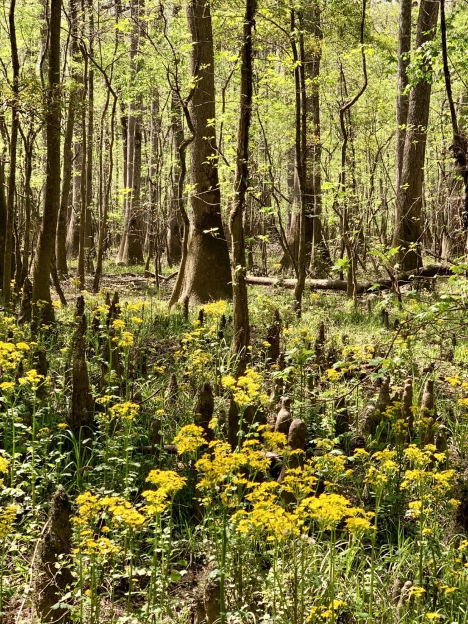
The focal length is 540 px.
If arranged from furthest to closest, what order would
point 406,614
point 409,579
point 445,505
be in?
point 445,505
point 409,579
point 406,614

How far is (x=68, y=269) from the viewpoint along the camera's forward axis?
15.5 m

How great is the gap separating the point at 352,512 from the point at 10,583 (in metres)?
1.90

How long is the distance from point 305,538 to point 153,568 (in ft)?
2.27

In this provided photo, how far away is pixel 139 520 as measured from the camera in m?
2.26

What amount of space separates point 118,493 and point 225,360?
112 inches

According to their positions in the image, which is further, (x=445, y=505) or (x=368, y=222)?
(x=368, y=222)

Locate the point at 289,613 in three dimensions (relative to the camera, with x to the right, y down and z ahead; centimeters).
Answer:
(25, 135, 240)

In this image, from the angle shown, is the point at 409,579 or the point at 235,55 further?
the point at 235,55

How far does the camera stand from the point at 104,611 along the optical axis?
2.82m

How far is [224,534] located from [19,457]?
208cm

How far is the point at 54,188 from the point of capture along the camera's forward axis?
289 inches

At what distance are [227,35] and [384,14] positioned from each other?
19.6 m

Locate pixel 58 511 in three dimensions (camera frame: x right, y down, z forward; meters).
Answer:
(-0.84, 0.96, 2.59)

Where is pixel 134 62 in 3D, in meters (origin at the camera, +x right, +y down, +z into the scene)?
(-2.76, -6.90, 14.86)

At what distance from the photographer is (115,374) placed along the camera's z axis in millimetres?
4812

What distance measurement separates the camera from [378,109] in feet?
52.7

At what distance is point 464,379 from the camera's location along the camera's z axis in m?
5.77

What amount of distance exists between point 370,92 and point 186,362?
1484 centimetres

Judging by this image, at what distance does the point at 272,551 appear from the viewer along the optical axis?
2.45 m

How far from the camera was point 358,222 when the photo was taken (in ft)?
34.4

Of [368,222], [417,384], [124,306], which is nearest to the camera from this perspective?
[417,384]

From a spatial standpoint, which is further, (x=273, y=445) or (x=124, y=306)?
(x=124, y=306)
